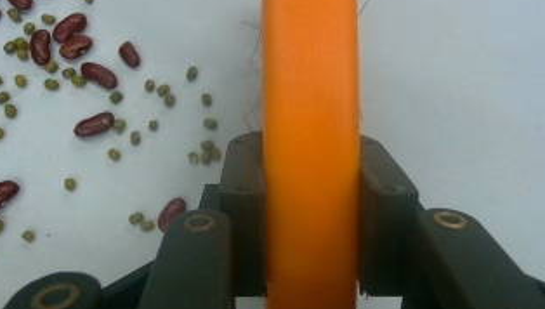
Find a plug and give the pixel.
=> can't see any plug
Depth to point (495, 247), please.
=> 6.4 centimetres
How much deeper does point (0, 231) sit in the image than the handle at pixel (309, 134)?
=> 6.8 centimetres
